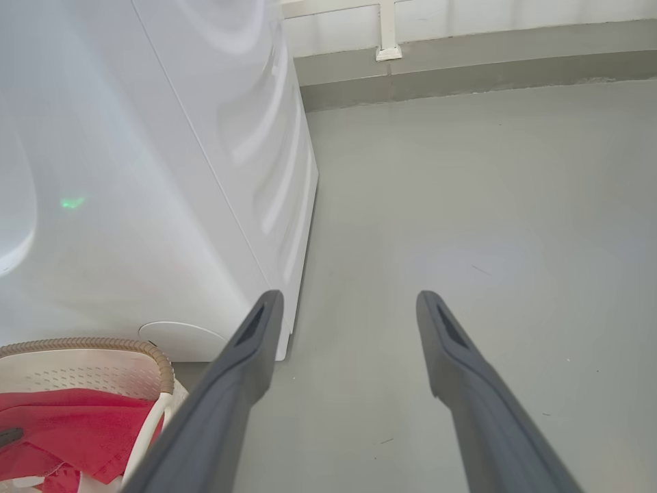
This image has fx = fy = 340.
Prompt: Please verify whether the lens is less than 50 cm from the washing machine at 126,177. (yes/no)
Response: Yes.

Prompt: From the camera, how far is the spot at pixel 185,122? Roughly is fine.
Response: ~23 cm.

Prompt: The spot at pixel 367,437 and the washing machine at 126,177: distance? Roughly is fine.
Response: ~33 cm.

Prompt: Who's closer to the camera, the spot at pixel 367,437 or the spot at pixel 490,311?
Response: The spot at pixel 367,437.

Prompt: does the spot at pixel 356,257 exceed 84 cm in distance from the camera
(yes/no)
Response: No.

